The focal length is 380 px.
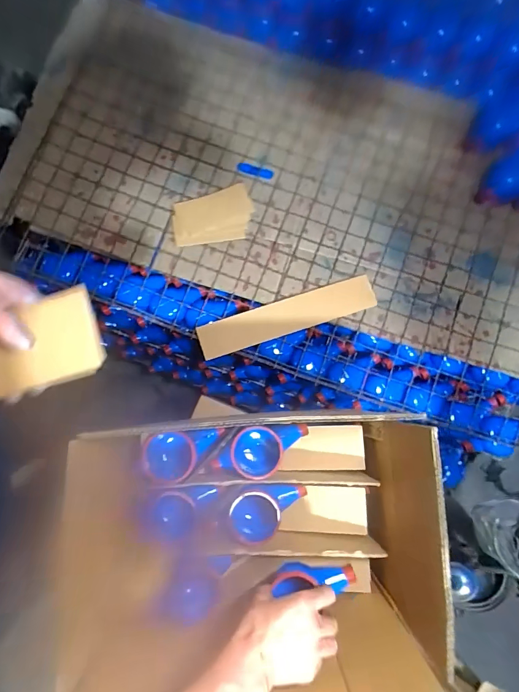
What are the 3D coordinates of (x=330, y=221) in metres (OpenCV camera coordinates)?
(0.153, -0.267, 0.817)

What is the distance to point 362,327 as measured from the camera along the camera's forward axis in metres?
0.790

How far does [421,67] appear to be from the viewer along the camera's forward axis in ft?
2.727

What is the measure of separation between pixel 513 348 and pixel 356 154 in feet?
1.684

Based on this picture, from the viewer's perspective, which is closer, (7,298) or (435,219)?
(7,298)

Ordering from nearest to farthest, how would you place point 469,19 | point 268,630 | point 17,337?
point 17,337
point 268,630
point 469,19

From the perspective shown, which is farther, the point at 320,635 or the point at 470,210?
the point at 470,210

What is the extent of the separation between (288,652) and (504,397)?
2.104ft

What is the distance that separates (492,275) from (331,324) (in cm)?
34.2

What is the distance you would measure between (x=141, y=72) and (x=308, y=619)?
107.3 centimetres

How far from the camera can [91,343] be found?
1.131 feet

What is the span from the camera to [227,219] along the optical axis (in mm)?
817

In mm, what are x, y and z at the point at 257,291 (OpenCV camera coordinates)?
(-3, -116, 806)

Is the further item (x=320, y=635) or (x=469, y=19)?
(x=469, y=19)

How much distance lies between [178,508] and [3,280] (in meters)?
0.419

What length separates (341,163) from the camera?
0.810 meters

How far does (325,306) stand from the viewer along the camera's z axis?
2.577 feet

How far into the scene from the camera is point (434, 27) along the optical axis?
2.597 ft

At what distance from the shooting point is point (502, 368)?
767mm

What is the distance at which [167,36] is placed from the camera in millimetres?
812

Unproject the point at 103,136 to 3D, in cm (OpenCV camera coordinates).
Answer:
(-34.5, -46.2, 84.3)

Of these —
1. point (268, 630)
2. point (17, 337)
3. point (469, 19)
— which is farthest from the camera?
point (469, 19)

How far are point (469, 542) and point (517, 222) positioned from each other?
64.1 centimetres
